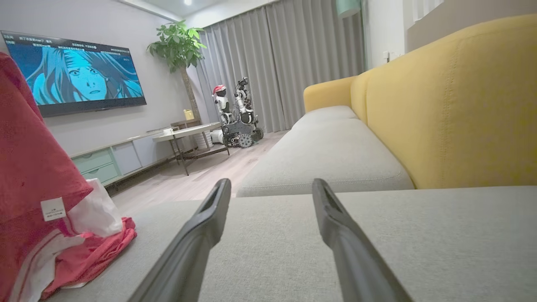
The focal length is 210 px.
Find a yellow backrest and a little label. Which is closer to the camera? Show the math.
Yellow backrest: at (440, 105), depth ≈ 46.4 cm
Little label: at (53, 208), depth ≈ 31.3 cm
Comparison: 31.3 < 46.4
Answer: little label
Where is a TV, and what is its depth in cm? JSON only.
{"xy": [80, 75], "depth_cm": 205.7}
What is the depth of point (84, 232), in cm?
38.6
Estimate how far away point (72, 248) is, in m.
0.360
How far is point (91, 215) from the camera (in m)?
0.390
